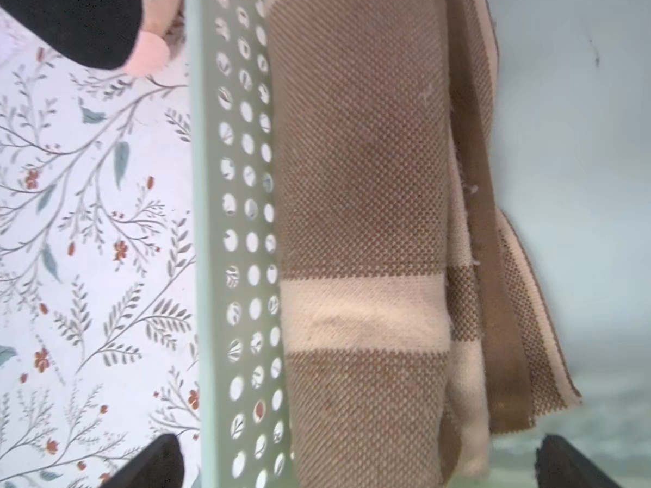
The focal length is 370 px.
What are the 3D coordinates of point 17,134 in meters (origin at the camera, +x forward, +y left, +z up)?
(0.326, 0.248, 0.083)

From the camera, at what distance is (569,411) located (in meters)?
0.17

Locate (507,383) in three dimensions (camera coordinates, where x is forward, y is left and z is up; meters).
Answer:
(0.171, -0.090, -0.065)

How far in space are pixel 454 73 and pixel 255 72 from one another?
0.10 metres

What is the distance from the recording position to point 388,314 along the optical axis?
5.63 inches

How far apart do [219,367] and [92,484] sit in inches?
8.44

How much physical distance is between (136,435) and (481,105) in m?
0.30

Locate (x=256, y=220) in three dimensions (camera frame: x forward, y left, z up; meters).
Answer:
(0.178, 0.032, 0.010)

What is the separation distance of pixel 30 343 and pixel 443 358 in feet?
1.06

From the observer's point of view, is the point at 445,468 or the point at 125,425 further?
the point at 125,425

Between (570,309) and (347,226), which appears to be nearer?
(347,226)

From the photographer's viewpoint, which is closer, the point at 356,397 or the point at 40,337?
the point at 356,397

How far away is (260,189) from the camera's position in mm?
183

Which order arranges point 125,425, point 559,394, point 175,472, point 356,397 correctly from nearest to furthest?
point 175,472
point 356,397
point 559,394
point 125,425

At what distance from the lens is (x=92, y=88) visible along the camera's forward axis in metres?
0.30

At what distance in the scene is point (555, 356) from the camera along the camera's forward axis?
16.4 cm

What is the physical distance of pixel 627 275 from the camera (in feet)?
0.53

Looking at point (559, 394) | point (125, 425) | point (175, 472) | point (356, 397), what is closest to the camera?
point (175, 472)

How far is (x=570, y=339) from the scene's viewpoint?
0.552 ft

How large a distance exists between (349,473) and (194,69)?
0.529 feet

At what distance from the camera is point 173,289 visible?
0.26m

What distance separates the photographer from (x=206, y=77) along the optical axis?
0.516 ft

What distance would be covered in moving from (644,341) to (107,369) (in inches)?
13.05
